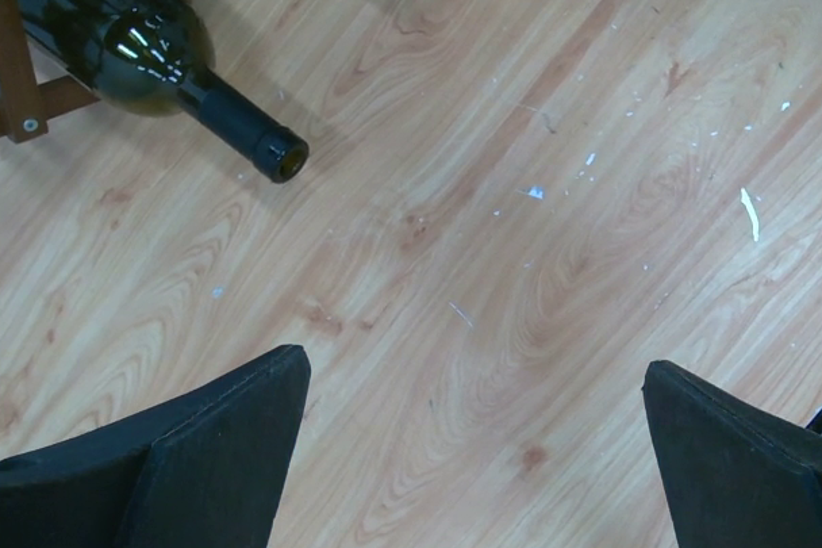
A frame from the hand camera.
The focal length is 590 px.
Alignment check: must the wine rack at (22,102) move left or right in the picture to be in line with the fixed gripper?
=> right
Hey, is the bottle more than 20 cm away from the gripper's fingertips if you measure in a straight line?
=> Yes
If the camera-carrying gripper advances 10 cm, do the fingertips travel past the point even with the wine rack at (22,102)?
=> No
